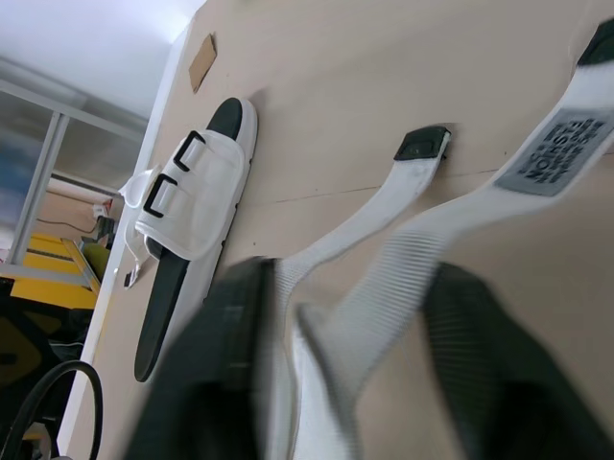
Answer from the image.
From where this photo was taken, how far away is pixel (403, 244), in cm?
9.3 cm

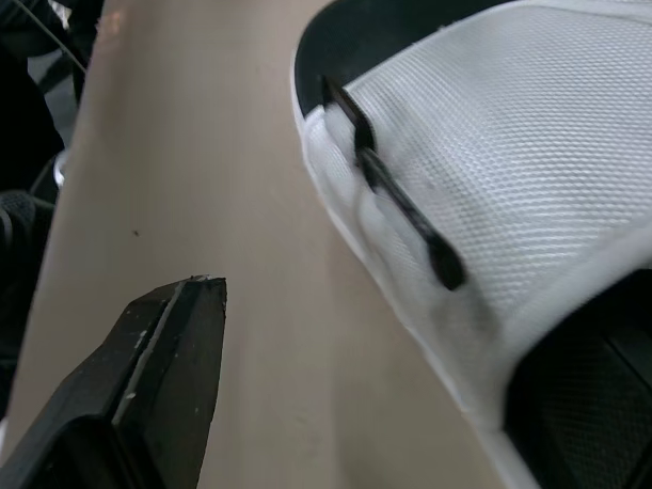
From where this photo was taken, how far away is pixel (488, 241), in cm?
6.6 cm

